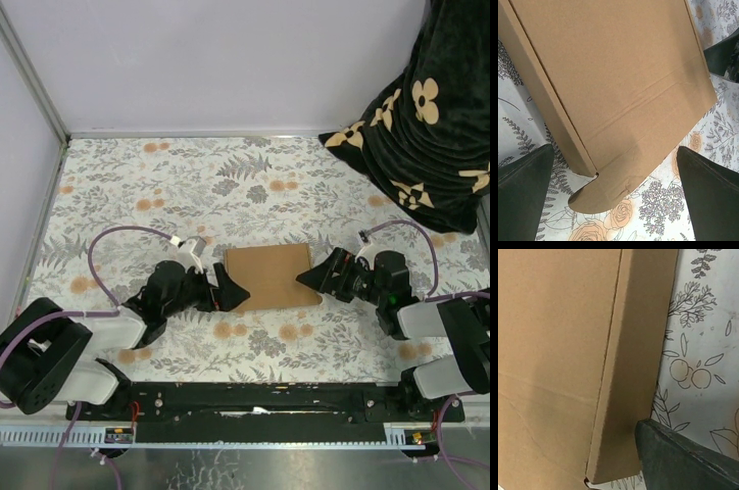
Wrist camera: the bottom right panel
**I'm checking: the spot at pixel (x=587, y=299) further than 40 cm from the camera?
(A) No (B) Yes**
(A)

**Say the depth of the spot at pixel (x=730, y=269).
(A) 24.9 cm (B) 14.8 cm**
(B)

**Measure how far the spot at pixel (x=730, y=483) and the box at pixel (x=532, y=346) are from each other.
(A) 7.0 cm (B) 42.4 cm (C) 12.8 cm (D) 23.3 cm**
(C)

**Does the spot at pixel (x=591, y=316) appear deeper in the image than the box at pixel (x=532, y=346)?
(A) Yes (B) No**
(B)

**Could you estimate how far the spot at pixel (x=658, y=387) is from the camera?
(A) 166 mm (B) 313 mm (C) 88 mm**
(A)

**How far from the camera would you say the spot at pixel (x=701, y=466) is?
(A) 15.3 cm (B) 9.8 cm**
(B)

